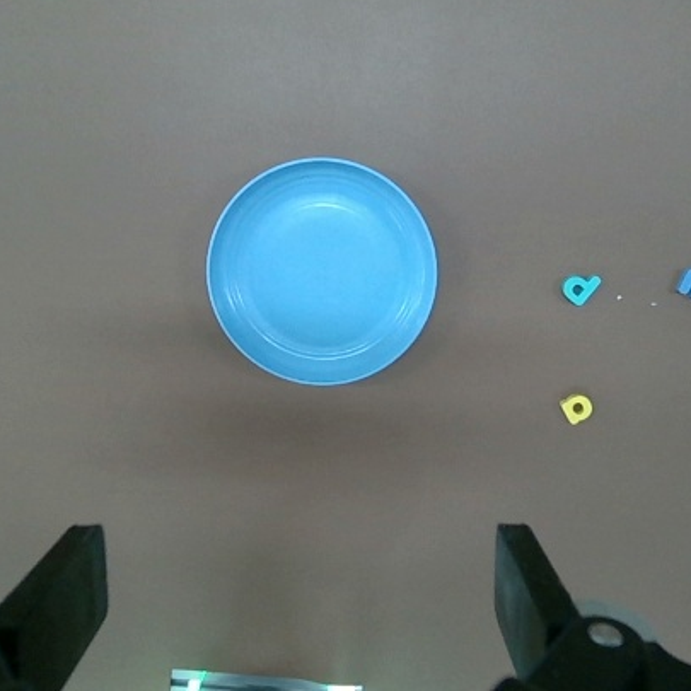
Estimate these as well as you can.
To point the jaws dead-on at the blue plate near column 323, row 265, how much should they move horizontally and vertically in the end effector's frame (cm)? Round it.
left 1, then up 5
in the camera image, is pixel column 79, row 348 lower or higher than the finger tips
higher
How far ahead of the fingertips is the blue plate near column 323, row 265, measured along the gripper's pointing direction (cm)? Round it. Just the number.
43
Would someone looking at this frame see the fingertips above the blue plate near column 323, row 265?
no
